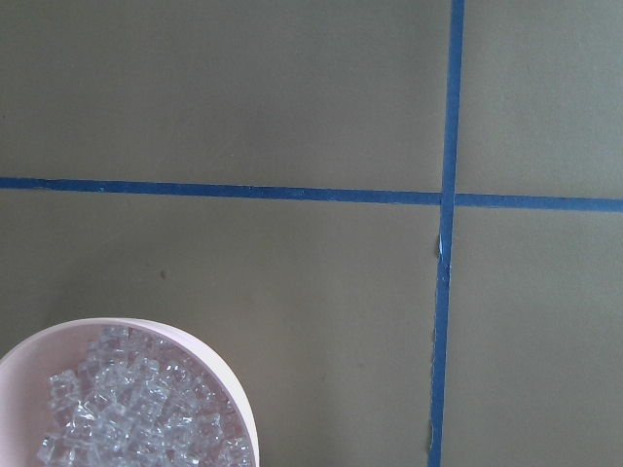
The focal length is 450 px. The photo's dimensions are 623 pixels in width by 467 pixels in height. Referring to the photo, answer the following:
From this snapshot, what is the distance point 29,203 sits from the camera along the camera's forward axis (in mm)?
394

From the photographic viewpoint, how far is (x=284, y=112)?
376mm

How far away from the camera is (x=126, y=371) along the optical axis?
34.5 centimetres

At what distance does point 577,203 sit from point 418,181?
0.418 feet

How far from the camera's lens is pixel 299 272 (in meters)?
0.377

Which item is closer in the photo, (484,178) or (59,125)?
(484,178)

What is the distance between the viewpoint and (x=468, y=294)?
1.204 ft

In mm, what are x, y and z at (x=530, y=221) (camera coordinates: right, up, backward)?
(175, 9, -363)

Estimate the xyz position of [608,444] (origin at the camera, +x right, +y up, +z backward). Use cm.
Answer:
(23.9, -17.2, -36.1)

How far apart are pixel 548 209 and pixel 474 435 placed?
7.62 inches

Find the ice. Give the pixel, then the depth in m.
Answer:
(146, 413), 0.342 m

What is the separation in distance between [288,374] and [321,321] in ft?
0.173

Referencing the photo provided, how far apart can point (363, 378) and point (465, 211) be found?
162 millimetres

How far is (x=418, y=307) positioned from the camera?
14.56 inches

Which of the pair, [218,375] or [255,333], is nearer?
[218,375]

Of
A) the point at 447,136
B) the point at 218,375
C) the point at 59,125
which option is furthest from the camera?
the point at 59,125

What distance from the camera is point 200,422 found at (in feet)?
1.123

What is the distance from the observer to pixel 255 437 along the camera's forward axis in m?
0.303
